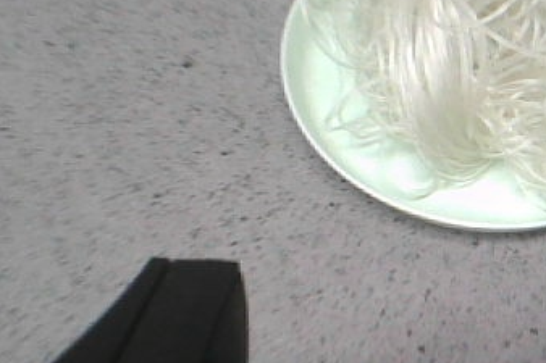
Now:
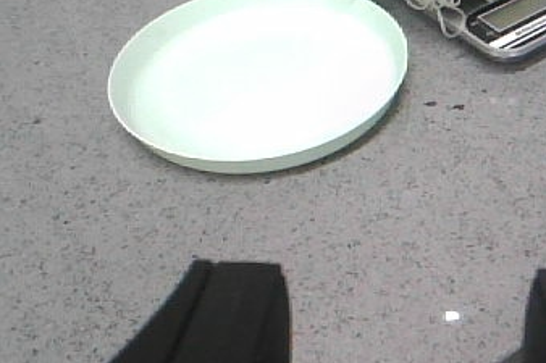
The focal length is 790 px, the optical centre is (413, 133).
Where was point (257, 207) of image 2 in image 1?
[458, 286]
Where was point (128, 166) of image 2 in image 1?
[291, 169]
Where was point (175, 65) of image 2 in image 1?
hidden
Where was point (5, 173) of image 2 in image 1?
[135, 140]
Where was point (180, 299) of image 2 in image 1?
on the gripper
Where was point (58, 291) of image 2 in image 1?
hidden
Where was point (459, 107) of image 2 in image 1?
out of view
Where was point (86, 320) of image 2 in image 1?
out of view
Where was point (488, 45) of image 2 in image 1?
out of view
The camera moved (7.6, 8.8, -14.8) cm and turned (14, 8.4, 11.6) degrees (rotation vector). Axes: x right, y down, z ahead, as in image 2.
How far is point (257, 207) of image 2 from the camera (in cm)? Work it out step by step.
In image 1: (458, 286)
Lens distortion: small
Corrected for the turn = (458, 286) rotated by (-14, -8.4, -11.6) degrees = (394, 498)
Shift in y = 498 - 207 = 291 px
Pixels from centre = 498 - 133 = 365 px
Depth = (focal length * move down - pixels from centre * move ahead) / shift = (790 * 8.8 - 365 * (-14.8)) / 291 = (6952 - (-5402)) / 291 = 12354 / 291 = 42.5 cm
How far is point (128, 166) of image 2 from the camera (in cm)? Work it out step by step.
In image 1: (291, 169)
Lens distortion: small
Corrected for the turn = (291, 169) rotated by (-14, -8.4, -11.6) degrees = (191, 411)
Shift in y = 411 - 166 = 245 px
Pixels from centre = 411 - 133 = 278 px
Depth = (focal length * move down - pixels from centre * move ahead) / shift = (790 * 8.8 - 278 * (-14.8)) / 245 = (6952 - (-4114.4)) / 245 = 11066.4 / 245 = 45.2 cm
